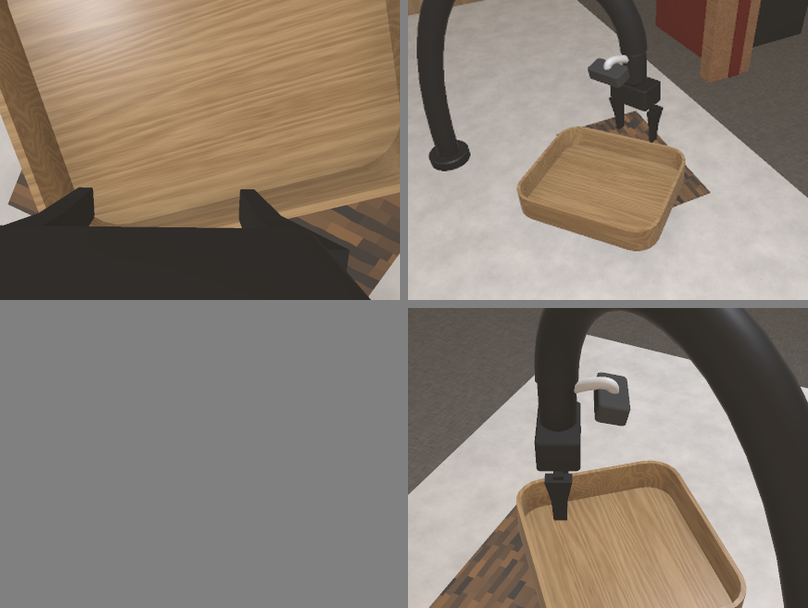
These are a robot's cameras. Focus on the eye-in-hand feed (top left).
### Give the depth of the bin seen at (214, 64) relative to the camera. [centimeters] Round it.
approximately 25 cm

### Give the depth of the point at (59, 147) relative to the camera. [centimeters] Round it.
approximately 26 cm

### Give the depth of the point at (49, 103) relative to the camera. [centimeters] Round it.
approximately 25 cm

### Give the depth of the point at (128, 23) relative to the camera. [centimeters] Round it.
approximately 24 cm

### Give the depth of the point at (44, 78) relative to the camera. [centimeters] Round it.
approximately 25 cm

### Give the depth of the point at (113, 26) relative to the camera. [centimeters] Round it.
approximately 24 cm

